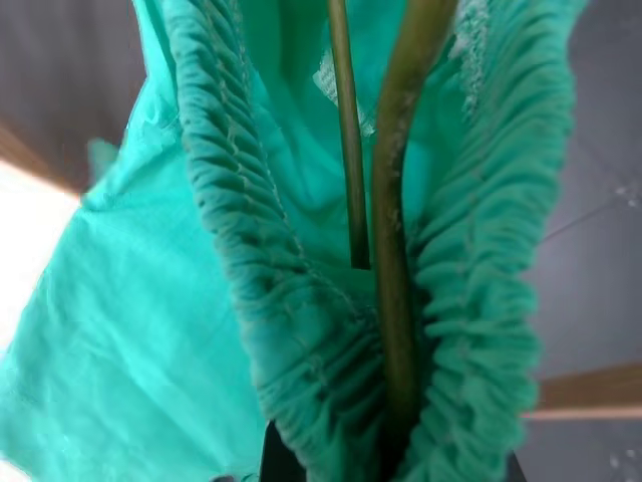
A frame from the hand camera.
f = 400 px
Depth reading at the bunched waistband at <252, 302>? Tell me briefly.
I'd say 64 millimeters.
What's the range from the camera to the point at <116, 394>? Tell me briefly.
Approximately 219 millimeters.
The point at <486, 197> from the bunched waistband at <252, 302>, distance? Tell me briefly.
About 42 millimeters.
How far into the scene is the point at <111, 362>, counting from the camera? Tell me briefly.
Maybe 218 millimeters.
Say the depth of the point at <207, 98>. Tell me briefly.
That's 74 millimeters.
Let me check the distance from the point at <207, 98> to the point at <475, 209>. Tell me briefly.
About 52 millimeters, straight-line.
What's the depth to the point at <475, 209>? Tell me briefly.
65 millimeters from the camera.
